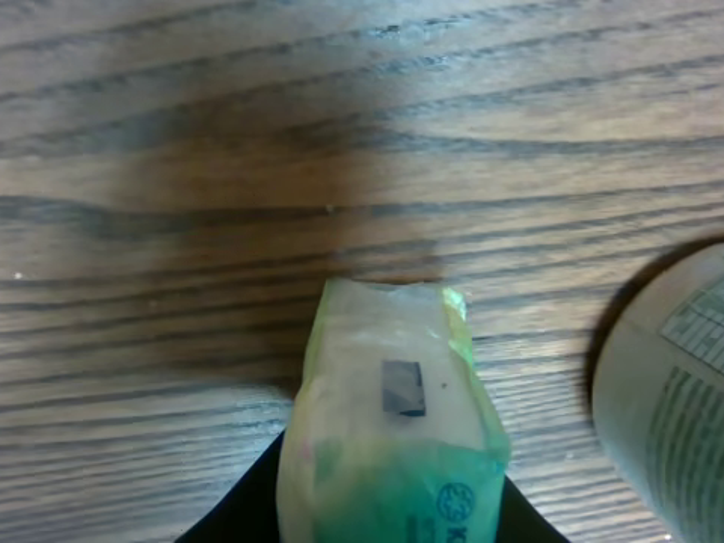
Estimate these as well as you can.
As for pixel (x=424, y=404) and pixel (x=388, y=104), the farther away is pixel (x=388, y=104).
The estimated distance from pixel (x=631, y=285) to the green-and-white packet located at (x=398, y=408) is 7.0 centimetres.
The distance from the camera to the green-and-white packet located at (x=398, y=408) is 6.4 centimetres.
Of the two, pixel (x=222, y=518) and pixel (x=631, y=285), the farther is pixel (x=631, y=285).
